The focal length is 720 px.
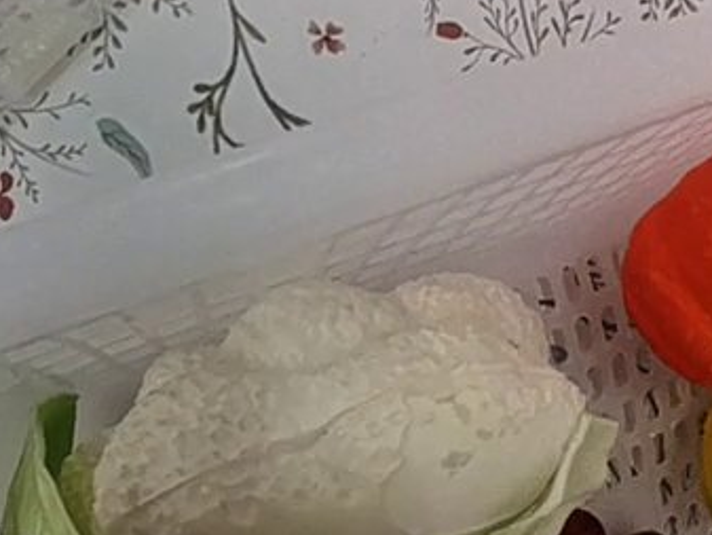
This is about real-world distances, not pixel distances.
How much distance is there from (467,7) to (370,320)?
0.119 metres

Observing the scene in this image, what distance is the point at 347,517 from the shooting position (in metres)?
0.114

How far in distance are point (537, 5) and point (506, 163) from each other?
2.06 inches

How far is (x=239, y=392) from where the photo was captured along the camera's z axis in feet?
0.394

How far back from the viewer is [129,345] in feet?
0.606

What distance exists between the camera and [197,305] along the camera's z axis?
0.619 ft

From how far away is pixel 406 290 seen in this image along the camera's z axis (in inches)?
5.60

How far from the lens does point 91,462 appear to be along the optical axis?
12.1cm

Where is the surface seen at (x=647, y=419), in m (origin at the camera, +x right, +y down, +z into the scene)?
(0.097, 0.050, 0.223)

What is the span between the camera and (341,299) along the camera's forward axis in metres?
0.132

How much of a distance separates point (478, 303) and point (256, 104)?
88 mm

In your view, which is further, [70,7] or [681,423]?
[681,423]

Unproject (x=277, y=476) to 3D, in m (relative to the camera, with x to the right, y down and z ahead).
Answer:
(-0.012, 0.034, 0.112)

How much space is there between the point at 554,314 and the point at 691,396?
2.51 inches

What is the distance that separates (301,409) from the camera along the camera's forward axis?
11.7 centimetres

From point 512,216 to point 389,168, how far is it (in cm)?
4.0

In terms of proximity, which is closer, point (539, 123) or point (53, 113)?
point (53, 113)

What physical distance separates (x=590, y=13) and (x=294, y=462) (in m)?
0.176

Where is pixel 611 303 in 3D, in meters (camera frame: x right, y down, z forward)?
(0.081, 0.012, 0.218)

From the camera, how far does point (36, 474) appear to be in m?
0.114

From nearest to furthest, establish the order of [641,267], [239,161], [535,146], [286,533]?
[286,533] < [641,267] < [239,161] < [535,146]

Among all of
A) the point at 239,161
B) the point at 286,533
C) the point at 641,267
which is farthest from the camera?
the point at 239,161
